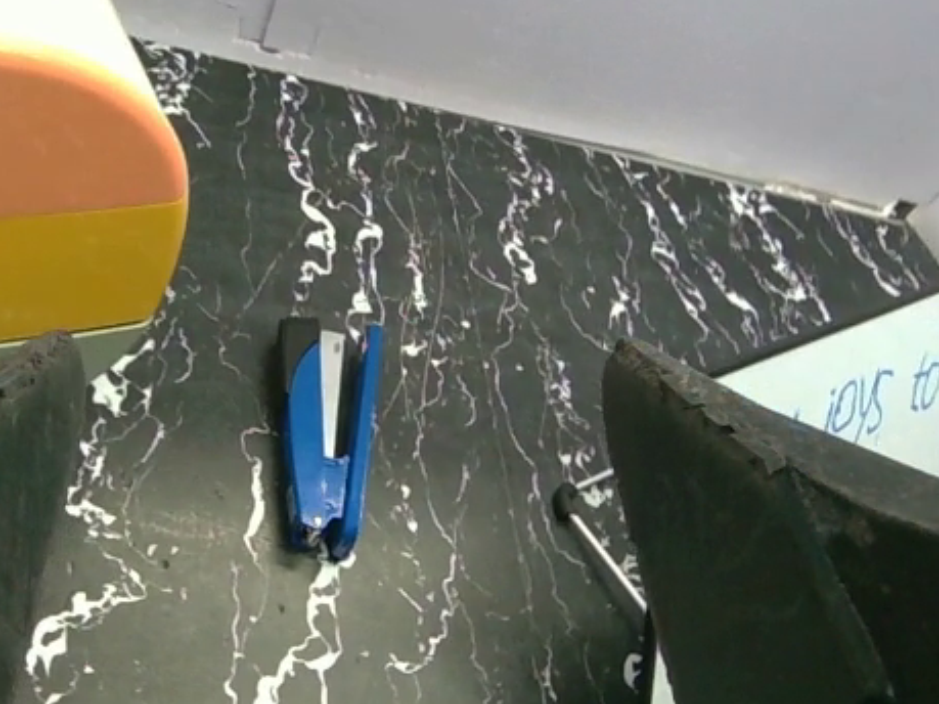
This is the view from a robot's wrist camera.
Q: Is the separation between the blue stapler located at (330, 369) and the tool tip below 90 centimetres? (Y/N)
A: Y
